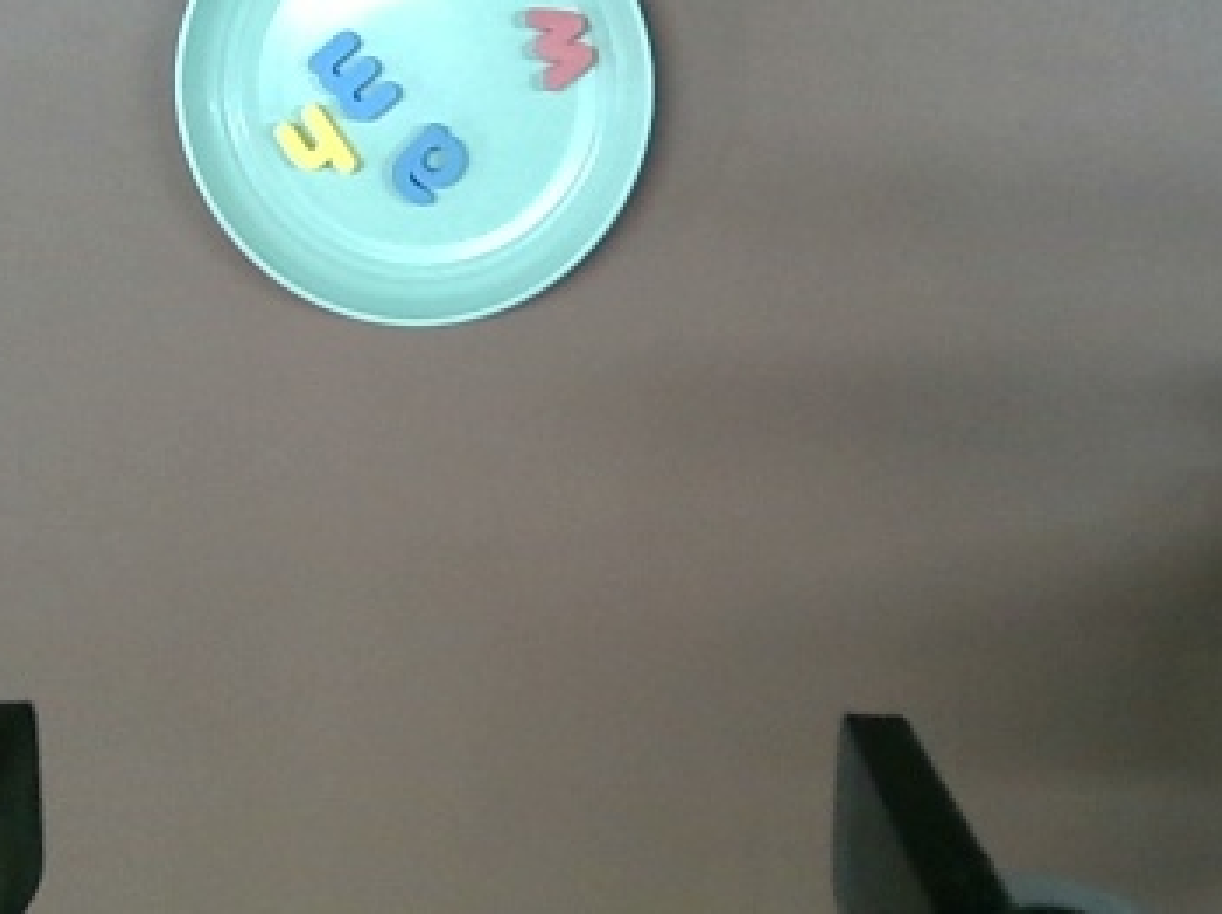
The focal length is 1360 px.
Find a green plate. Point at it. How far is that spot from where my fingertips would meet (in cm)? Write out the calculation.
Where the fingertips would meet: pixel (440, 780), depth ~ 16.4 cm
Green plate: pixel (253, 190), depth ~ 58.4 cm
Ahead = object depth - fingertip depth = 58.4 - 16.4 = 42.0 cm
Right of the fingertips ~ -10.6 cm
Down from the fingertips ~ -9.5 cm
Total distance = sqrt(ahead**2 + right**2 + down**2) = sqrt(42.0**2 + (-10.6)**2 + (-9.5)**2) = 44.3 cm
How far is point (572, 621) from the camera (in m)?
0.634
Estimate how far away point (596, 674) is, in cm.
63.9
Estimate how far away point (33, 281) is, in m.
0.604
